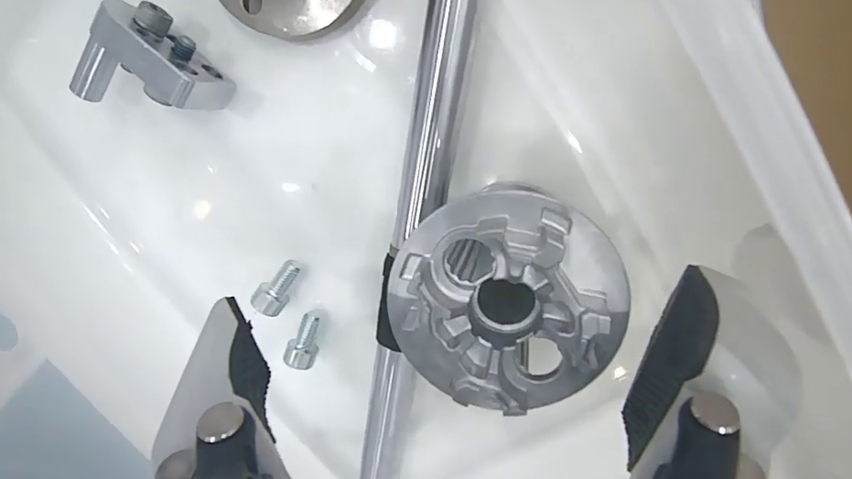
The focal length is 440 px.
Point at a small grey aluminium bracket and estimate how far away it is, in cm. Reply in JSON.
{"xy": [148, 59], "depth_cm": 13.8}
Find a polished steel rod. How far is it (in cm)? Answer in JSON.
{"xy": [433, 155], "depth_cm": 15.3}
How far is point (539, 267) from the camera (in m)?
0.111
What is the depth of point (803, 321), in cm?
15.7
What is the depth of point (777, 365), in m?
0.081
